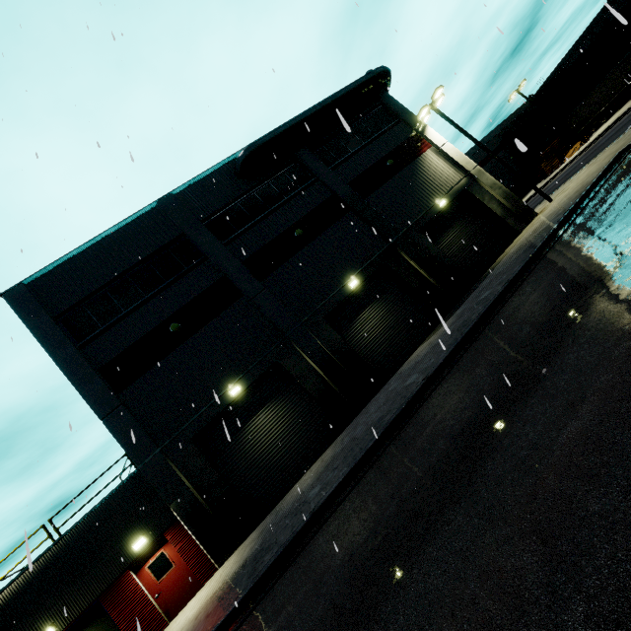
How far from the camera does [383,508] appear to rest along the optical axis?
6.05 meters

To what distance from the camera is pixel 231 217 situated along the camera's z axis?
1727cm

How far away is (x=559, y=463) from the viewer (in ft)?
11.7

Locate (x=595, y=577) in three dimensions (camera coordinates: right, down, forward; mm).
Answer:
(2171, 2026, 2441)

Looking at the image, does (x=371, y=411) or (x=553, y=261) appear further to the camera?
(x=371, y=411)

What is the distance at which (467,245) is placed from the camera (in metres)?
18.9

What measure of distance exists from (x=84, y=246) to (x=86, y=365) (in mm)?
5961

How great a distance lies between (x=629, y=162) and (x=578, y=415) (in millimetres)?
14674

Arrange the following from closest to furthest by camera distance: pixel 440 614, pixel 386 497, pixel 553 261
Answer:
pixel 440 614
pixel 386 497
pixel 553 261

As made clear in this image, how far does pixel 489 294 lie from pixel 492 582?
11148 millimetres

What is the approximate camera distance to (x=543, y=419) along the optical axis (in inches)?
173

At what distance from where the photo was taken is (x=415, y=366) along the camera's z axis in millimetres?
12703

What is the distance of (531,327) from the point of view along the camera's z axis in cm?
724

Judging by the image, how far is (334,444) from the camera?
43.3 ft

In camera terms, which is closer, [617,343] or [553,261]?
[617,343]

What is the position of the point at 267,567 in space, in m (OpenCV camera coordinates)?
(-1.16, 6.11, 7.66)

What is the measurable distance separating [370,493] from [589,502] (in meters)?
4.88

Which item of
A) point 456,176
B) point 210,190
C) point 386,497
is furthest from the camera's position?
point 456,176

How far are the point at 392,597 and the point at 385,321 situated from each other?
13.3 m

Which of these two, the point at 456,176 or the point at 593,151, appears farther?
the point at 593,151

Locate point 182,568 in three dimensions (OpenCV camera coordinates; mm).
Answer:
(-5011, 9556, 11922)

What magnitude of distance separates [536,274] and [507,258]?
5975 mm

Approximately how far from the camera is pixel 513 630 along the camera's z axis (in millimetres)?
2605
